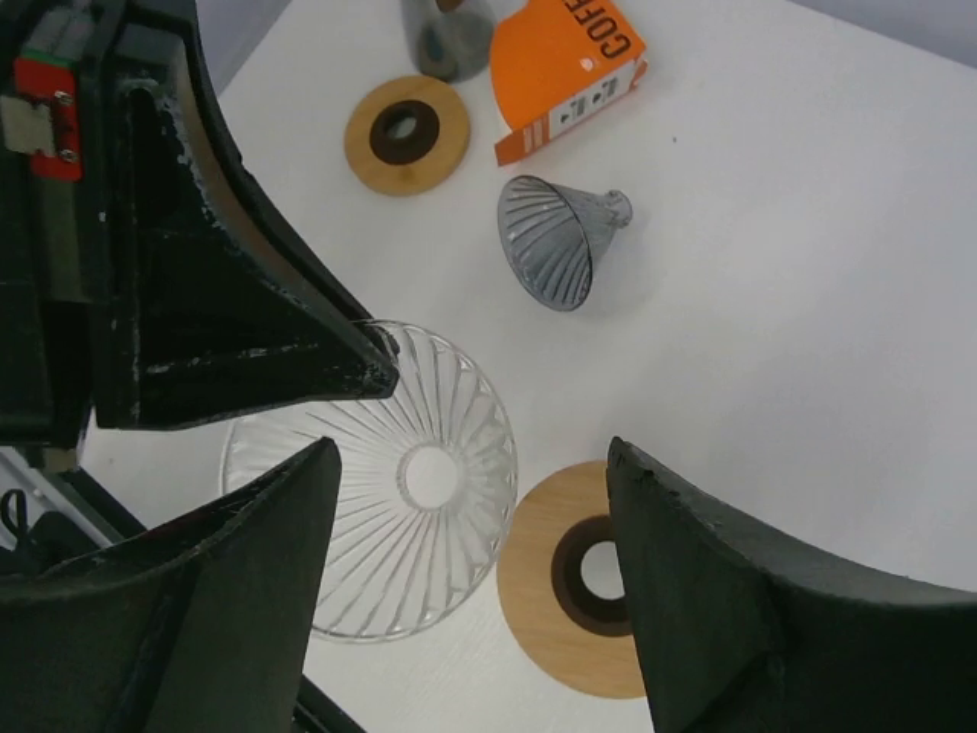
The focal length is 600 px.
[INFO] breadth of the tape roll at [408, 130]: 4.7 inches
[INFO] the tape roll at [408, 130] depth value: 21.7 inches
